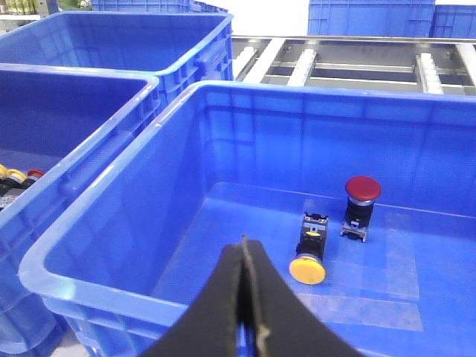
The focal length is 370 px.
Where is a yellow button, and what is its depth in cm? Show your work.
Pixel: (306, 269)
Endpoints: (290, 264), (325, 276)
Size in pixels = sqrt((325 - 290)^2 + (276 - 264)^2) = 37 px
Real size ≈ 3.8 cm
Distance = focal length * real size / size in pixels = 370 * 3.8 / 37 = 38.0 cm
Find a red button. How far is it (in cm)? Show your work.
Pixel: (361, 187)
Endpoints: (346, 190), (380, 186)
Size in pixels = sqrt((380 - 346)^2 + (190 - 186)^2) = 34 px
Real size ≈ 3.8 cm
Distance = focal length * real size / size in pixels = 370 * 3.8 / 34 = 41.4 cm
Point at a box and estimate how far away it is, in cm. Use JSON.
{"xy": [240, 158], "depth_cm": 51.3}
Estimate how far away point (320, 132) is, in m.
0.45
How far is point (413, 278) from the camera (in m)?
0.41
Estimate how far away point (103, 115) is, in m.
0.55
